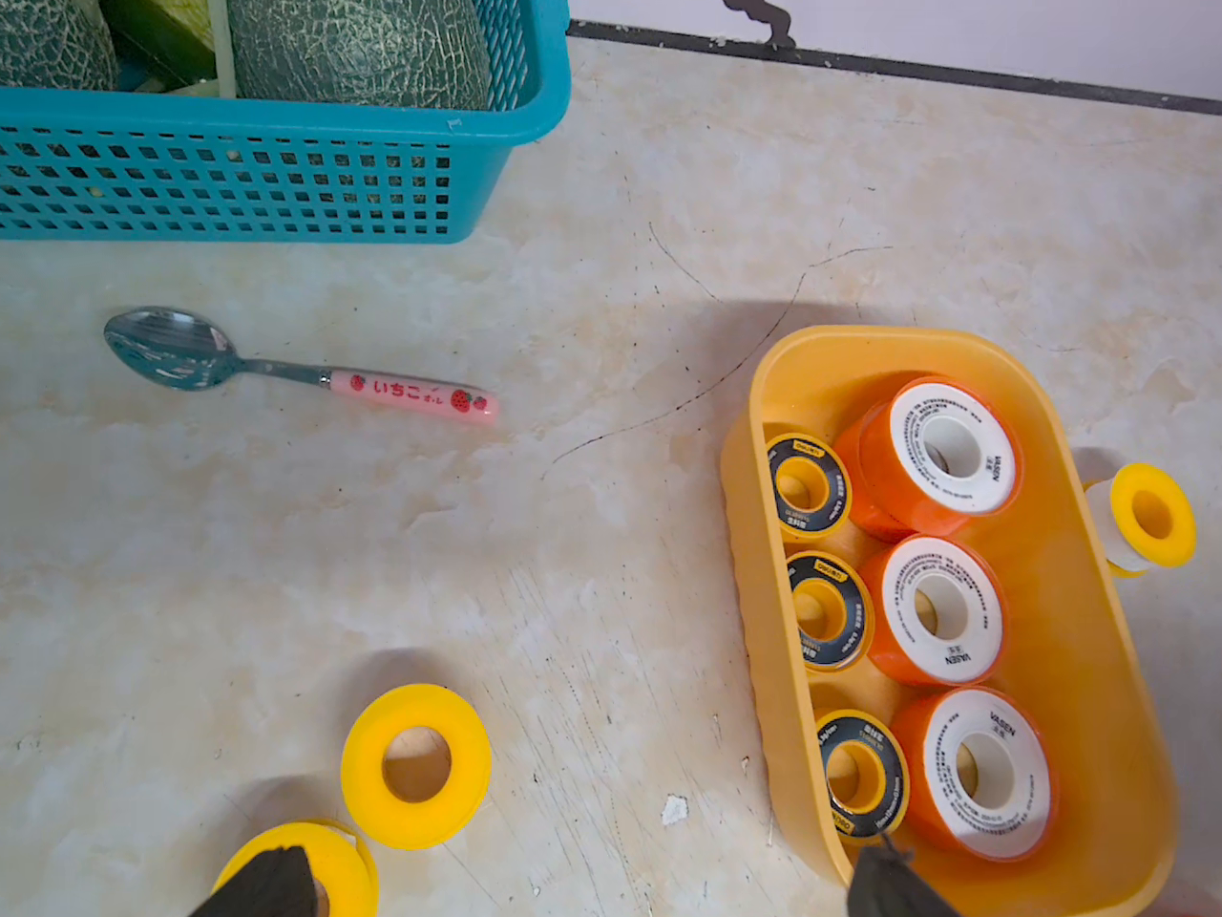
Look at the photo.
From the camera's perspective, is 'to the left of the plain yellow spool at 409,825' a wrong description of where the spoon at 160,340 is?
No.
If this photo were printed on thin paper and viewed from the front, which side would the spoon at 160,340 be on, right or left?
Left.
